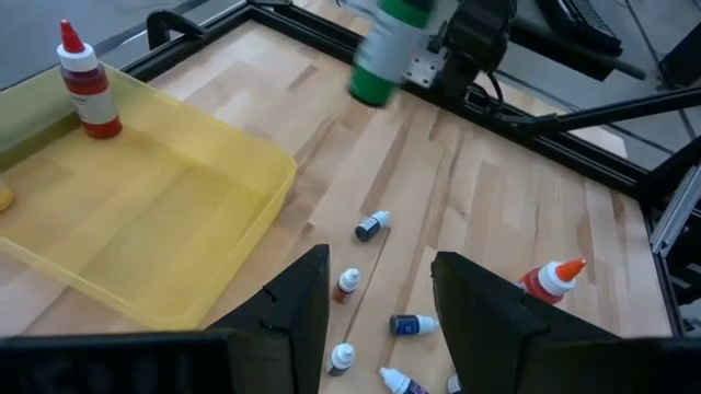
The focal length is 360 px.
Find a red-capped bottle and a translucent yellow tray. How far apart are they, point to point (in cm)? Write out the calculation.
Red-capped bottle: pixel (83, 74), depth: about 32.5 cm
Translucent yellow tray: pixel (142, 213), depth: about 34.3 cm
Gap in the image plane: about 13.7 cm
Depth gap = 34.3 - 32.5 = 1.8 cm
Straight-line distance = sqrt(gap in the image plane^2 + depth gap^2) = sqrt(13.7^2 + 1.8^2) = 13.8 cm
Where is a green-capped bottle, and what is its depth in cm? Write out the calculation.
Position in the image: (388, 48)
Opposite edges: (366, 37), (411, 57)
Size in pixels = sqrt((411 - 366)^2 + (57 - 37)^2) = 49 px
Actual size: about 3.3 cm
Depth = focal length * actual size / size in pixels = 360 * 3.3 / 49 = 24.2 cm
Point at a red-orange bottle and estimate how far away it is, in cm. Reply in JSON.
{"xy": [549, 280], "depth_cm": 30.7}
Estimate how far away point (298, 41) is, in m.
0.60
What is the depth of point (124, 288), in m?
0.30
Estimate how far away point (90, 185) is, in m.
0.35
